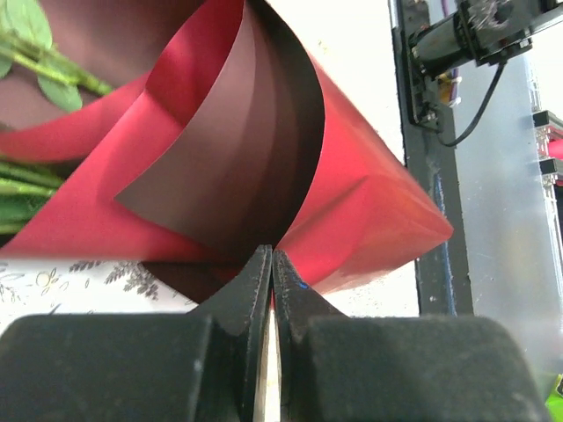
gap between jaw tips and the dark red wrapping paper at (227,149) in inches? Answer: 2.2
